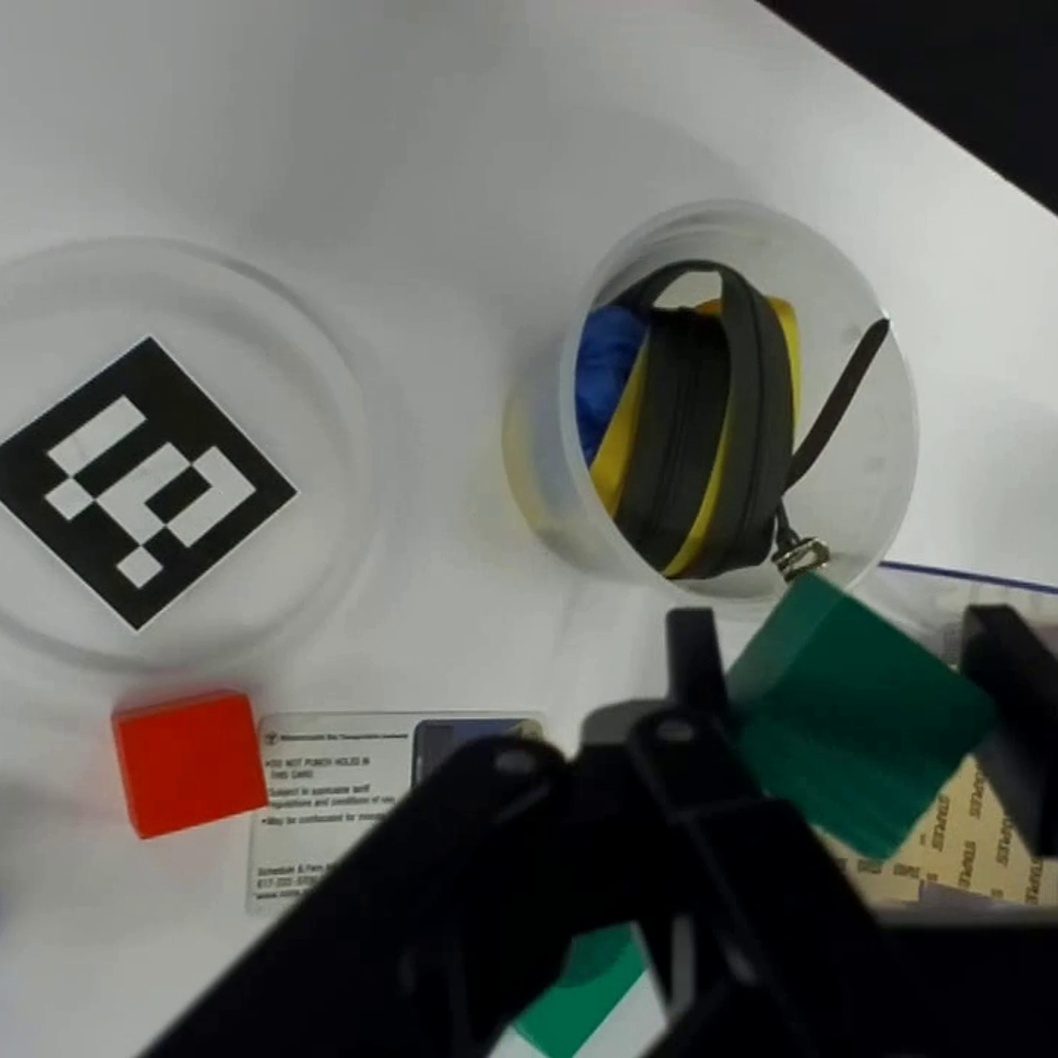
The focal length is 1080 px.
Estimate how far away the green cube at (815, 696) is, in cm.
15.1
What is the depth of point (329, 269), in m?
0.31
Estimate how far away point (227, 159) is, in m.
0.30
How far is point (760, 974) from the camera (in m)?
0.08
